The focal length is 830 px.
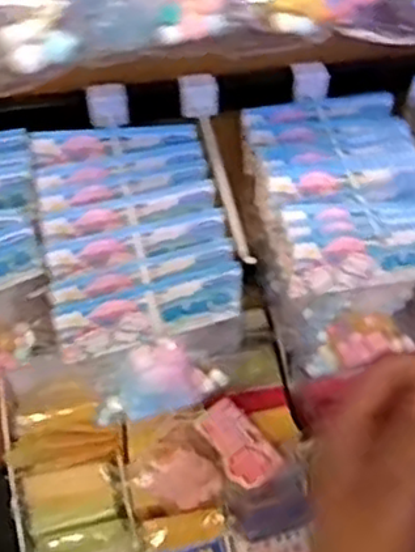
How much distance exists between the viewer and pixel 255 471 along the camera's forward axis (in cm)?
91.0

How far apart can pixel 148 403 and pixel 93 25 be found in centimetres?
34.4

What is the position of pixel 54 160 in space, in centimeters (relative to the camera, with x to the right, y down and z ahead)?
(-11.7, -9.0, 66.3)

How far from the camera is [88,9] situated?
0.370m

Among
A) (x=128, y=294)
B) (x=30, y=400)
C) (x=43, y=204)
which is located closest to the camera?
(x=128, y=294)

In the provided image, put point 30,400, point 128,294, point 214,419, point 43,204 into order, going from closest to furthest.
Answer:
1. point 128,294
2. point 43,204
3. point 214,419
4. point 30,400

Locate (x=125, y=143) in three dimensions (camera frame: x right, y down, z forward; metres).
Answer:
(-0.063, -0.104, 0.662)

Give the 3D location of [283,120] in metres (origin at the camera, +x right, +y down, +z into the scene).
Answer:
(0.063, -0.128, 0.682)

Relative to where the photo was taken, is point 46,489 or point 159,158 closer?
point 159,158

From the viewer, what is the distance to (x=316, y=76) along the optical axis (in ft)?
2.276

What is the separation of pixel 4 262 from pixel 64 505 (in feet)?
1.203

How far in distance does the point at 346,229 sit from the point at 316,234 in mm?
23

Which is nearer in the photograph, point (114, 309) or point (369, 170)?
point (114, 309)

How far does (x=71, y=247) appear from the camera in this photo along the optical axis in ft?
1.970

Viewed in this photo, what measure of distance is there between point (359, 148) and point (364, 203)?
0.223 ft

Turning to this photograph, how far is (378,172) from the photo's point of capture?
64.2 centimetres

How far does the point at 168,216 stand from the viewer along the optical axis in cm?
61.8

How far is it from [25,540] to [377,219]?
0.535m

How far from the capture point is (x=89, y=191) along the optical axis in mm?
634

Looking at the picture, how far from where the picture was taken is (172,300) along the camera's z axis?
1.863ft

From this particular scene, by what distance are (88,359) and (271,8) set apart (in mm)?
295

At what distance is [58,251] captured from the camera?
0.598 meters
